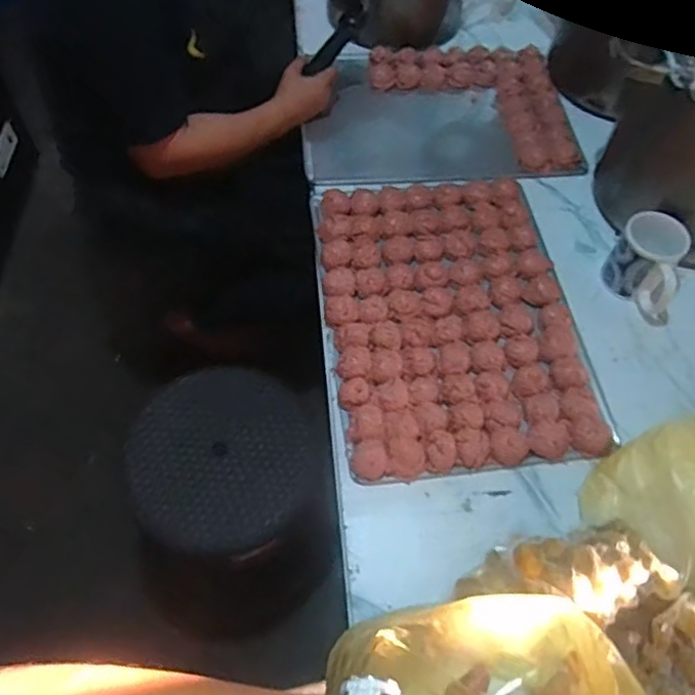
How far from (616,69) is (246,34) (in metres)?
0.79

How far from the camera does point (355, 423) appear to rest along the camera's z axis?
0.73 m

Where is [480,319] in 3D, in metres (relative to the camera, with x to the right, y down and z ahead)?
(0.175, -0.037, 0.814)

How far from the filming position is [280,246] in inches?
53.90

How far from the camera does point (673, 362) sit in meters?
0.81

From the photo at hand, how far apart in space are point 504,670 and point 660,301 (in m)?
0.58

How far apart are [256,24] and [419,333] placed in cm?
94.5

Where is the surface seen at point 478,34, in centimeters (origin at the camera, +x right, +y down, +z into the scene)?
(24.0, -57.6, 113.4)

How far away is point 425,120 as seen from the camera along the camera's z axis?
3.417ft

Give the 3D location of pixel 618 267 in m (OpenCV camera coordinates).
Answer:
(0.359, -0.107, 0.818)

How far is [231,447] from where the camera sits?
3.194ft

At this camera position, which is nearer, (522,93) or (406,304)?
(406,304)

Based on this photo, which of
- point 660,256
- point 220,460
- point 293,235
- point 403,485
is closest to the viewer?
point 403,485

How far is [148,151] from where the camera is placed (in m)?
0.86

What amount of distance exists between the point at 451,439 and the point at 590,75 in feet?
2.31

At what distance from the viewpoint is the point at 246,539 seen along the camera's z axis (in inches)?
35.65

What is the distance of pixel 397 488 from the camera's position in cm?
71.1

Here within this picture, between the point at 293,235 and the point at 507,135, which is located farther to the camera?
the point at 293,235

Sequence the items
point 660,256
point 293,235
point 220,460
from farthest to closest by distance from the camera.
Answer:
point 293,235, point 220,460, point 660,256

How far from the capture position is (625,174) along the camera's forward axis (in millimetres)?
901

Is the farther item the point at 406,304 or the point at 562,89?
the point at 562,89

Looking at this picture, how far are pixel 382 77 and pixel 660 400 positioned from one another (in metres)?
0.69

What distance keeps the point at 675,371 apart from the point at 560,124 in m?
0.45
